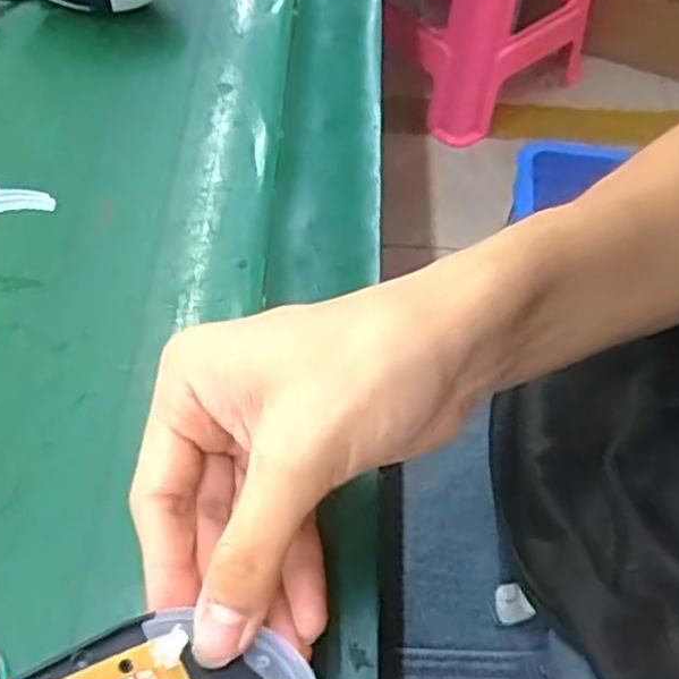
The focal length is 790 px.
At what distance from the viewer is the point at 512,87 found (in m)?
1.574

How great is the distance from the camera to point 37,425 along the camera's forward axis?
30.7cm

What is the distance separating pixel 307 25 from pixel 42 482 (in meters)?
0.314

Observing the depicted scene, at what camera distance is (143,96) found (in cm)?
43.3

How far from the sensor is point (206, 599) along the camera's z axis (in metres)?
0.220

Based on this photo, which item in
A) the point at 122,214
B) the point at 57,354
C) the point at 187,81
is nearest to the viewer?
the point at 57,354

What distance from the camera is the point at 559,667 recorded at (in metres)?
0.291

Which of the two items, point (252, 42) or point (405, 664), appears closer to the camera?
point (405, 664)

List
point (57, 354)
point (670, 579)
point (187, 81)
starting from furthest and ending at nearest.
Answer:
1. point (187, 81)
2. point (57, 354)
3. point (670, 579)

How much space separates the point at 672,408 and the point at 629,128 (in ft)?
4.478

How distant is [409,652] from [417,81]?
1.362m

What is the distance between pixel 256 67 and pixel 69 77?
110 millimetres

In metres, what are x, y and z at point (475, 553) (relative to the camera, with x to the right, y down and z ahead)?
(0.062, 0.099, 0.371)

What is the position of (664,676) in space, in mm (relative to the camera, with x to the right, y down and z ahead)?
(108, 112, 274)

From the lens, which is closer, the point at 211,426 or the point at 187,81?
the point at 211,426

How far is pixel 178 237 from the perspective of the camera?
1.221 feet

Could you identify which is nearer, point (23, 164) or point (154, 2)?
point (23, 164)

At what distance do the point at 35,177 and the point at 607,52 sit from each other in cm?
147.9

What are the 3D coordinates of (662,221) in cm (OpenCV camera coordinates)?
(12.0, -4.4, 30.7)

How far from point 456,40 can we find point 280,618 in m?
1.355

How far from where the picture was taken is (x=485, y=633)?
34.5cm

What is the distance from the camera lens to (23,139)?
411mm

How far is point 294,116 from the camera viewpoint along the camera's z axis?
41.5 centimetres
